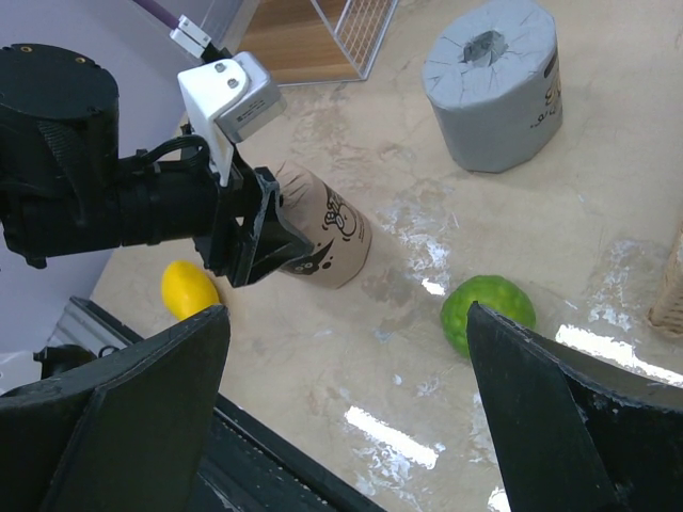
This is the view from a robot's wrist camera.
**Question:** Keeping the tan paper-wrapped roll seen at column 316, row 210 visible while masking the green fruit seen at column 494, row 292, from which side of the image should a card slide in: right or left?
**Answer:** Right

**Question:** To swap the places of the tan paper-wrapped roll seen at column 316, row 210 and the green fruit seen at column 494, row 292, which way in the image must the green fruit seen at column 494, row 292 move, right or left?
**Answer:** Left

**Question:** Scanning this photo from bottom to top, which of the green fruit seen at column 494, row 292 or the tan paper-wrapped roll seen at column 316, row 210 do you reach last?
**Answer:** The tan paper-wrapped roll

